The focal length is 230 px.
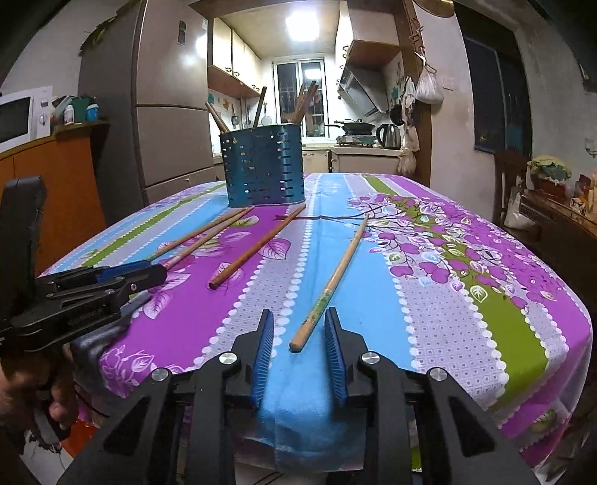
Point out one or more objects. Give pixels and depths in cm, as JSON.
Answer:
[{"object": "pale chopstick", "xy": [330, 284], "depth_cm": 16.3}, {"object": "darker chopstick", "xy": [258, 248], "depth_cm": 23.3}, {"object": "tall fridge", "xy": [168, 112], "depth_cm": 75.8}]

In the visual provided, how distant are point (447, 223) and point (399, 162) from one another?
1306 mm

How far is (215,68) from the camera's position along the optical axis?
1.430 meters

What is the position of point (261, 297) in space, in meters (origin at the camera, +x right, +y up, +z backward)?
(-0.026, -0.031, -0.163)

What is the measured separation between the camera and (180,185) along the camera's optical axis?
3.054 ft

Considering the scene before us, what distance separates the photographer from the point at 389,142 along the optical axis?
1.499m

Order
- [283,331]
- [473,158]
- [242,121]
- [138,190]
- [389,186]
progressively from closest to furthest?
[283,331], [389,186], [138,190], [473,158], [242,121]

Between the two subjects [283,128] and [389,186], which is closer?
[283,128]

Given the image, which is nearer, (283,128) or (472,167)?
(283,128)

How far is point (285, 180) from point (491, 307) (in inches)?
13.62

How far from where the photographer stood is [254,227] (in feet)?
0.983

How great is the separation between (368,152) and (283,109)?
2.284 meters

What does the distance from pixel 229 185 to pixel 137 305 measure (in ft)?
0.959

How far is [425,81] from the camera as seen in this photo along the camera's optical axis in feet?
2.922

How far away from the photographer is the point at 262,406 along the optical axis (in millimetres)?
87

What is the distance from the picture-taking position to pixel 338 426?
7.6 cm

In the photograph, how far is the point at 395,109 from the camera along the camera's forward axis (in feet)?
3.824

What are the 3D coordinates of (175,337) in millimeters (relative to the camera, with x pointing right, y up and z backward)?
(-78, -53, -126)
